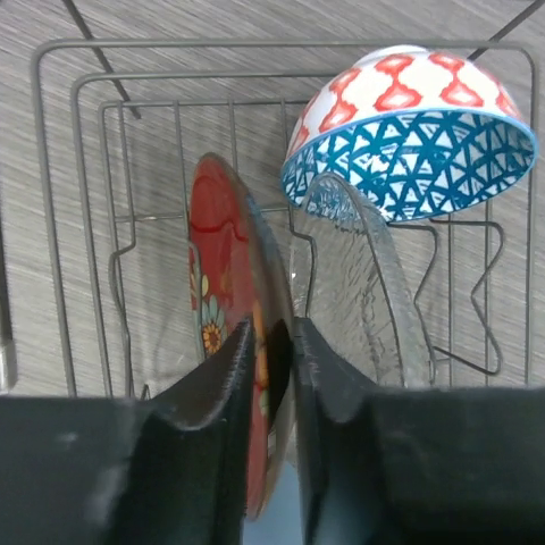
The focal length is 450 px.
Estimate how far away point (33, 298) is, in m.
0.264
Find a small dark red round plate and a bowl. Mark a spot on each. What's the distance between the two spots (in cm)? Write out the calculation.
Small dark red round plate: at (235, 260), depth: about 16.3 cm
Bowl: at (425, 131), depth: about 22.5 cm
Gap in the image plane: about 11.2 cm
Depth gap = 22.5 - 16.3 = 6.2 cm
Distance = sqrt(gap in the image plane^2 + depth gap^2) = sqrt(11.2^2 + 6.2^2) = 12.8 cm
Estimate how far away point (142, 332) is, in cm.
27.7
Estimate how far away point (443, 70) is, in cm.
16.8
